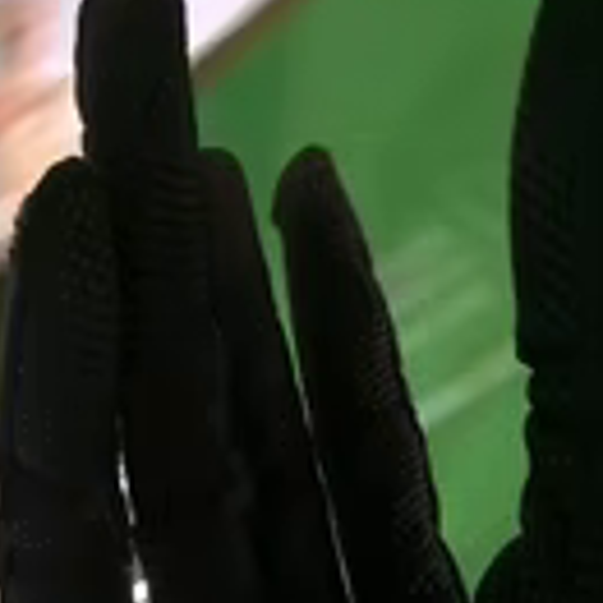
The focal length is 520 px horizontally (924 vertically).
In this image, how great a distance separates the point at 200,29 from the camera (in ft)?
1.13

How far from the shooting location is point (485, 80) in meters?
0.50

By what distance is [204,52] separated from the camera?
382 millimetres

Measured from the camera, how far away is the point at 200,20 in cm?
33.4
